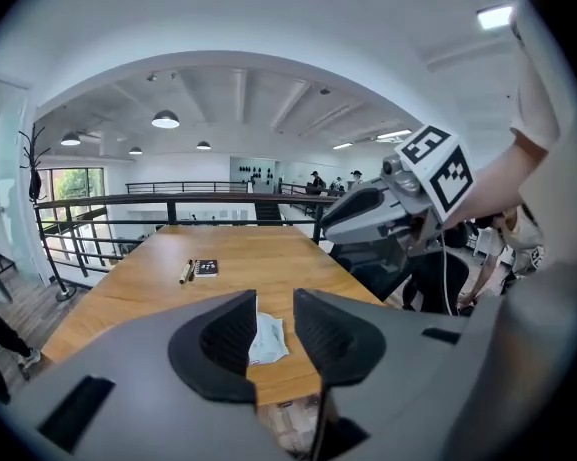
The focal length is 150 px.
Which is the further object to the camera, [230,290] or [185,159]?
[185,159]

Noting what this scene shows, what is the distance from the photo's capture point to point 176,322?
62 mm

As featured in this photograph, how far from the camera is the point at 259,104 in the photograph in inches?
140.50

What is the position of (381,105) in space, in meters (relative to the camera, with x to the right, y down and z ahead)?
(1.132, -1.438, 1.303)

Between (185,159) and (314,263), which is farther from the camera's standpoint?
(185,159)

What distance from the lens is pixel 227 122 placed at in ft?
14.647

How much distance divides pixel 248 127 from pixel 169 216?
5399mm

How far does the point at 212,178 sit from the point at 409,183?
6372 mm

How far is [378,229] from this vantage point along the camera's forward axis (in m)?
0.161

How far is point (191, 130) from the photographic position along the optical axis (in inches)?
162.55

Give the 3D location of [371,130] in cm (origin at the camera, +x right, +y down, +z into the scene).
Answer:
(290.9, -335.2, 424.0)

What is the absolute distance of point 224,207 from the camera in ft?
16.897

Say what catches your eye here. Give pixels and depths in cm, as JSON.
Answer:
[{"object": "pack", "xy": [269, 340], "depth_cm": 29.9}]

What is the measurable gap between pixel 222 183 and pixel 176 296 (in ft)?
19.706

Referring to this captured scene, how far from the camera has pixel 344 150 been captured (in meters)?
6.079

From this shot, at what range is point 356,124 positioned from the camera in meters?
4.254

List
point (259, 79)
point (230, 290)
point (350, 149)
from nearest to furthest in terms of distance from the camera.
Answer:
point (230, 290) → point (259, 79) → point (350, 149)

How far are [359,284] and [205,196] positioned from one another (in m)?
1.106
